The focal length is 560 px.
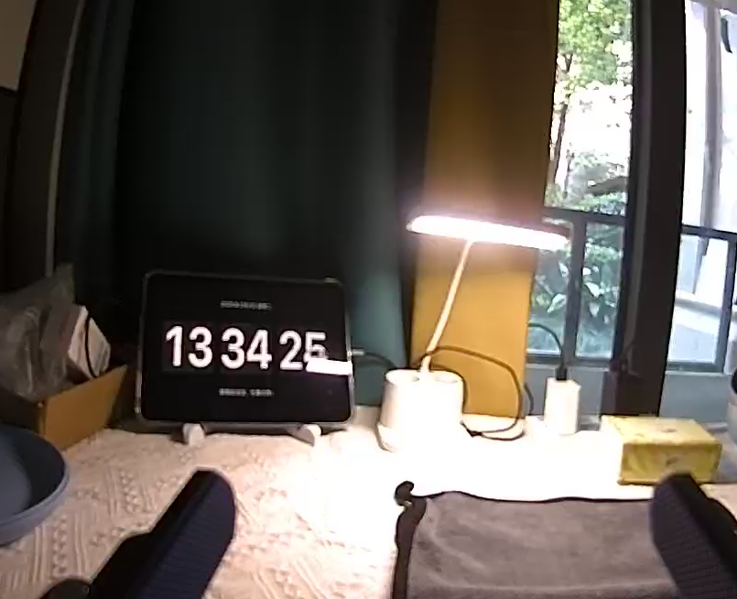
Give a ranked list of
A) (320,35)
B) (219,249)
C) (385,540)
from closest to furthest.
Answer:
(385,540) → (320,35) → (219,249)

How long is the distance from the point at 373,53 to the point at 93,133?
14.32 inches

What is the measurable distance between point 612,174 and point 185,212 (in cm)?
227.5

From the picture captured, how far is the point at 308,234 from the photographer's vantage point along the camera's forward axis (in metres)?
0.686

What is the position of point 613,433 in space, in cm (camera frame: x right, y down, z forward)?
(26.0, 14.3, 54.5)

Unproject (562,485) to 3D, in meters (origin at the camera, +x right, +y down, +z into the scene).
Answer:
(0.193, 0.188, 0.520)

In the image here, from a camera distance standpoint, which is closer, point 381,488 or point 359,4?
point 381,488

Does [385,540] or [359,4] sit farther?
[359,4]

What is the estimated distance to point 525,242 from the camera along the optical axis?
53.0cm

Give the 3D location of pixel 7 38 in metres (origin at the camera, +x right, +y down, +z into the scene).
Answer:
(-0.427, -0.302, 0.500)

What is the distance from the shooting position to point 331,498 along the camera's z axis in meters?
0.474

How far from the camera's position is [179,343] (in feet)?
2.005

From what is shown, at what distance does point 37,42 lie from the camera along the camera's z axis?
577 millimetres

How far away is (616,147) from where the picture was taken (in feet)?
8.121

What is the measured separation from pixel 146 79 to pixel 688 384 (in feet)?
7.709

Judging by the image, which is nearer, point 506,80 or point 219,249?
point 506,80

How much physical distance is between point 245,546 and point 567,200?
2235 mm

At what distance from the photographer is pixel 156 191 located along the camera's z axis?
0.682 meters

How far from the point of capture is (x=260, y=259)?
691 mm

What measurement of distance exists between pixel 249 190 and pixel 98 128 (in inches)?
8.81

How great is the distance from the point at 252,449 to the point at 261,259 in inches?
9.38

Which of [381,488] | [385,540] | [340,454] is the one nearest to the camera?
[385,540]

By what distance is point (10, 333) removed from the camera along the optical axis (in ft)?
1.484
